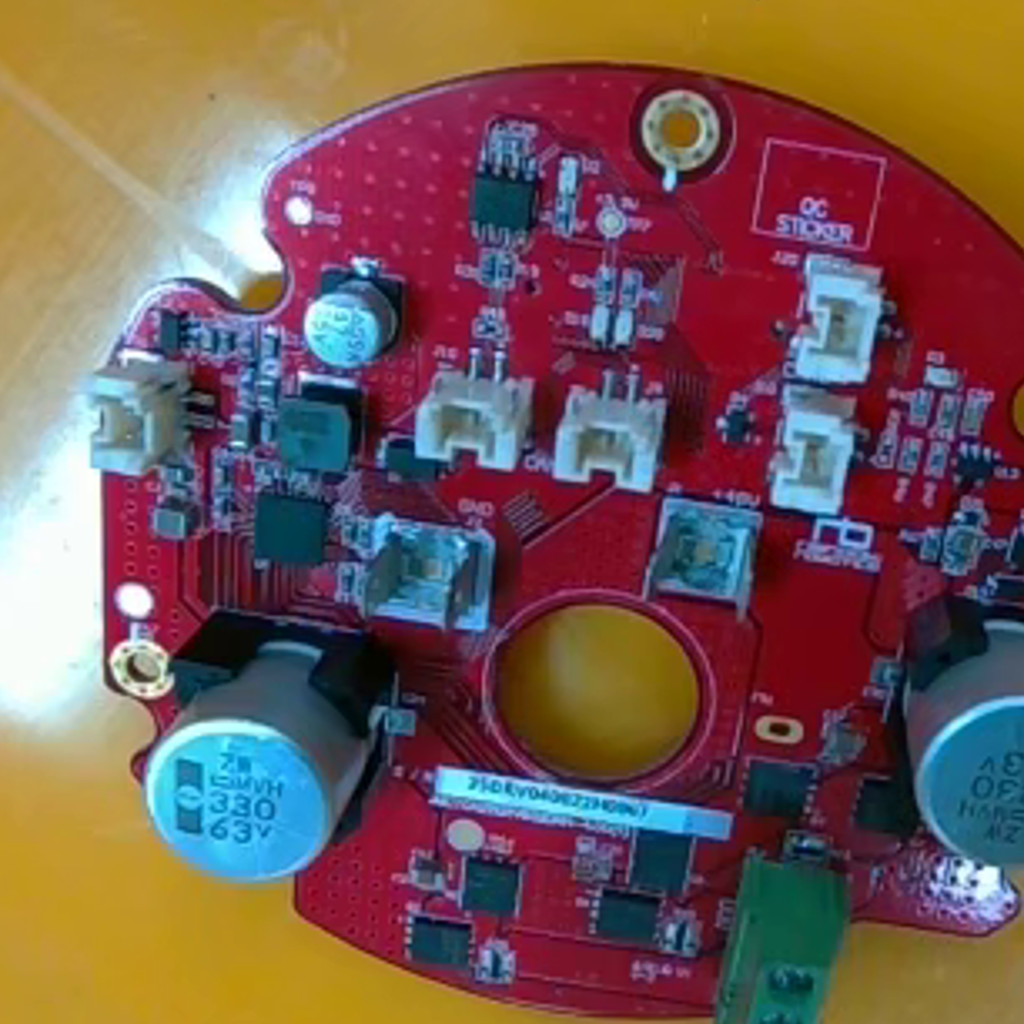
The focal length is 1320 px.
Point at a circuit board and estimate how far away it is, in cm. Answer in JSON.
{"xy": [778, 393], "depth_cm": 10.8}
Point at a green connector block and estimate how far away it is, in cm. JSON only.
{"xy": [778, 965], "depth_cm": 11.3}
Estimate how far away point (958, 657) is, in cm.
10.7
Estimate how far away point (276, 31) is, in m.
0.12
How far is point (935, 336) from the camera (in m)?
0.11
